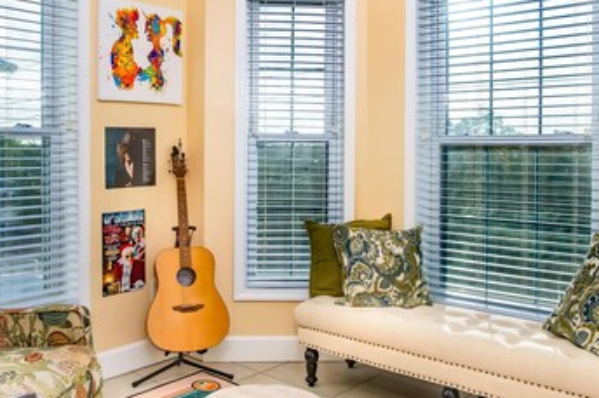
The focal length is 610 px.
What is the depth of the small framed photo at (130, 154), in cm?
359.6
